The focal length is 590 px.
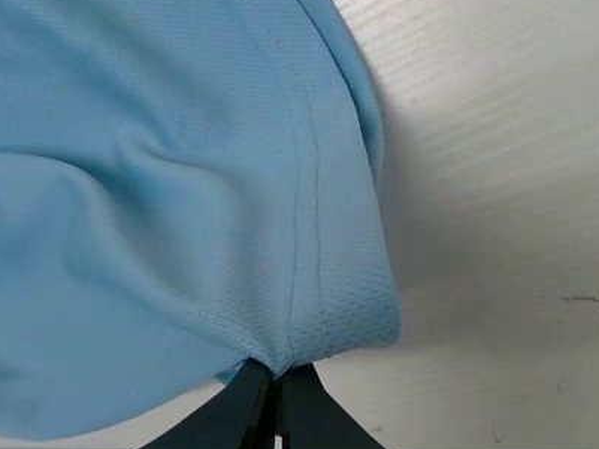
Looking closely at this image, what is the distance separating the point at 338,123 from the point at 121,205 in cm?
9.1

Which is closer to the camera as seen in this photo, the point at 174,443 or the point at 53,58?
the point at 174,443

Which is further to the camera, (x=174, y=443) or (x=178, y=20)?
(x=178, y=20)

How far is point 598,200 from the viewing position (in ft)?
0.658

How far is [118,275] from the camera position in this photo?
22.4 centimetres

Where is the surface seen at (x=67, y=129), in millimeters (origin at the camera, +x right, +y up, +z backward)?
(-90, 37, -234)

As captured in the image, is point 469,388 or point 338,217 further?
point 469,388

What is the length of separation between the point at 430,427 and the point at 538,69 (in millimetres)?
146

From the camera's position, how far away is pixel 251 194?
0.204 meters

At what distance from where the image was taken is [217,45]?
209mm

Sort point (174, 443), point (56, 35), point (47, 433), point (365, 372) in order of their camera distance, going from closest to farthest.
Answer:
point (174, 443) → point (56, 35) → point (365, 372) → point (47, 433)

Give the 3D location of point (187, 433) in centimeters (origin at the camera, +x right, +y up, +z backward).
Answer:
(-1.7, -3.1, -8.4)

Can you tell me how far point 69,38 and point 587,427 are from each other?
0.246 m

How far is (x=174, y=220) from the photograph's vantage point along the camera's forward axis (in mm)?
218

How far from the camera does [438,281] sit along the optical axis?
0.223 meters

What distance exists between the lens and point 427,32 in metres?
0.202

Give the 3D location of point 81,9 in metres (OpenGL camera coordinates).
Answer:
(-0.077, 0.076, -0.215)

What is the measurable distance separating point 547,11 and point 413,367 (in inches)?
5.43

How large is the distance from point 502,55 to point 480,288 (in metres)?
0.083

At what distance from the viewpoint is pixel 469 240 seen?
21.6cm

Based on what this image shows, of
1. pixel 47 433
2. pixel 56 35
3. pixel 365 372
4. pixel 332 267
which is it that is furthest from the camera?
pixel 47 433

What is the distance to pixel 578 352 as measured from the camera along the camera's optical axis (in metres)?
0.216

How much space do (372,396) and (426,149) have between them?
4.18 inches
